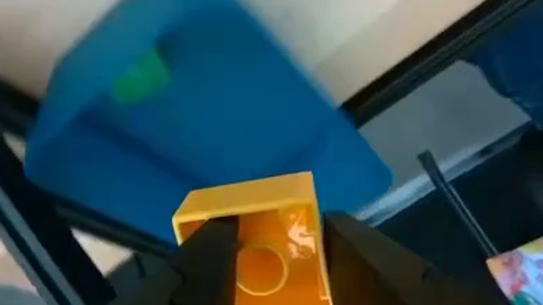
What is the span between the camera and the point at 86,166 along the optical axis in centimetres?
24.3

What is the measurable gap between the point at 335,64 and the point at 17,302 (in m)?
0.328

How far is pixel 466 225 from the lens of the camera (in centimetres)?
199.9

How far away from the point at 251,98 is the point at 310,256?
19.6 cm

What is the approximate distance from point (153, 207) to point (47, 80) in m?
0.104

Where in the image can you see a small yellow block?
(257, 210)

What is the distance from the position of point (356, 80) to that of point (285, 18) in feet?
0.254

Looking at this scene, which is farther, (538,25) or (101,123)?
(538,25)

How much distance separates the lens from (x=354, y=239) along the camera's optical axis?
0.087 m

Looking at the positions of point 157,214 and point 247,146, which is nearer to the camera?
point 157,214

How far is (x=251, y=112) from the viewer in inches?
11.85

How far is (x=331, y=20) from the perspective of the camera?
0.265 m

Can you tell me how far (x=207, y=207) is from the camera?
100 mm

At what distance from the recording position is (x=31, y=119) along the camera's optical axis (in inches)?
9.12

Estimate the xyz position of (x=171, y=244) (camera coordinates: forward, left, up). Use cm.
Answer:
(34.8, 8.0, -7.3)

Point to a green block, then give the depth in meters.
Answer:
(144, 75), 0.228 meters

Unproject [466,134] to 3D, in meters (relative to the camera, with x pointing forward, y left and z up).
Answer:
(1.877, -0.778, 0.072)

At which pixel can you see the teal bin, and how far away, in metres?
[195,106], 0.282 metres

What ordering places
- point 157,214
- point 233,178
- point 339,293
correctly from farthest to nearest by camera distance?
point 233,178 → point 157,214 → point 339,293

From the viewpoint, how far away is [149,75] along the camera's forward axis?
22.8cm
